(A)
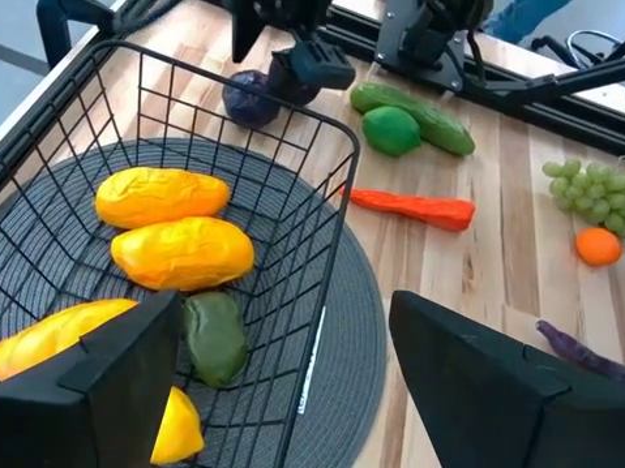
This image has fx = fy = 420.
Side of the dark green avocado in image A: left.
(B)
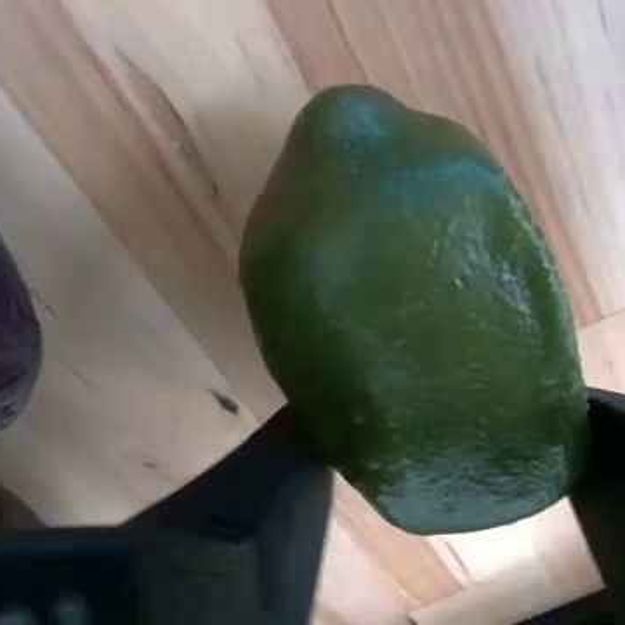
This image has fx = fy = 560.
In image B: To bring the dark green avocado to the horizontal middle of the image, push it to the left.
